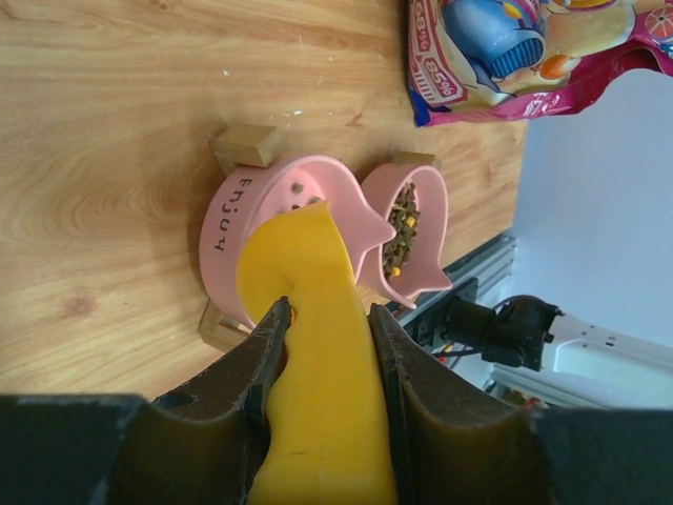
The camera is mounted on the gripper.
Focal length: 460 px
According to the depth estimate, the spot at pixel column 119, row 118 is 23.7 centimetres from the camera.
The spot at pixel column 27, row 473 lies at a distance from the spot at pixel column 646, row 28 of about 35.1 centimetres.
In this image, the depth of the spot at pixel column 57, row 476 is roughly 3.0 centimetres.
